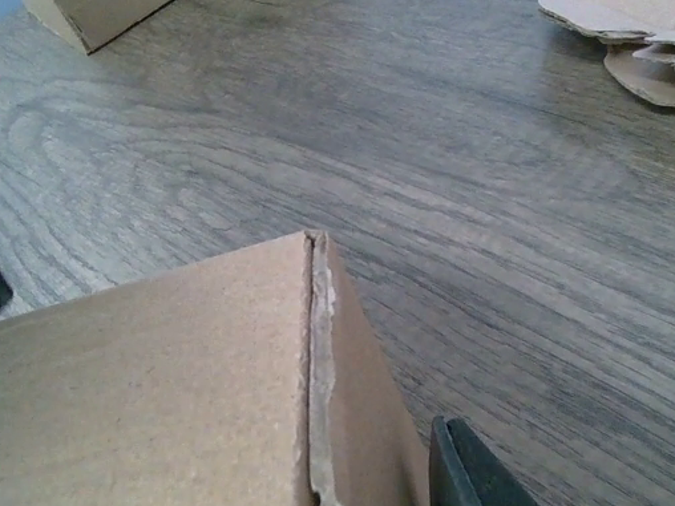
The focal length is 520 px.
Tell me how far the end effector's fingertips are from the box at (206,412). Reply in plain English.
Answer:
0.043 m from the fingertips.
